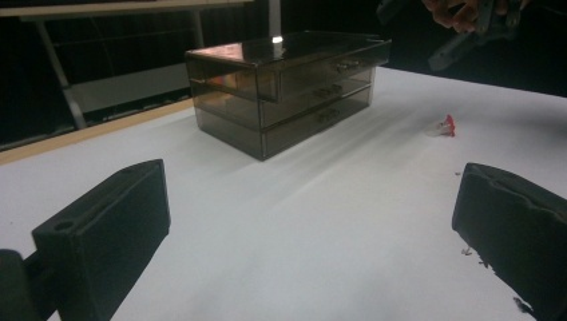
Find the depth of the box at (288, 87). Answer in inches. Answer in JSON.
Answer:
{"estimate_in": 12.4}
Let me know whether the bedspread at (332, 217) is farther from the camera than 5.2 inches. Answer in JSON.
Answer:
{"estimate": null}
What's the camera's distance to the spot at (387, 207)? Answer in inches. Answer in JSON.
Answer:
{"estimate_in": 10.0}
